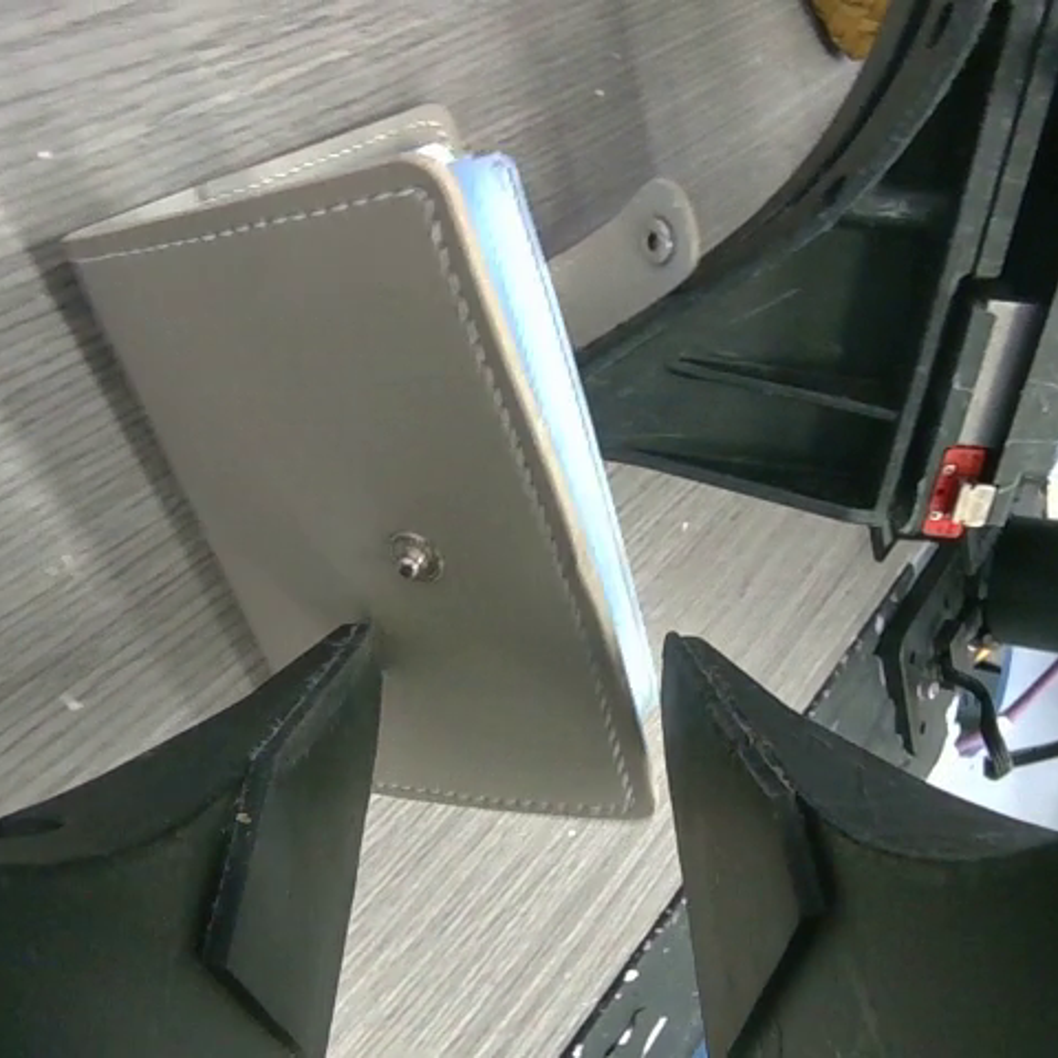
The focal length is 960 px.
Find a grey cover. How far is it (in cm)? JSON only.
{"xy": [296, 307], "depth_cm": 12.9}
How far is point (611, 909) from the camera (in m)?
0.278
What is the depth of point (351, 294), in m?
0.124
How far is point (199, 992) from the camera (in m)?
0.070
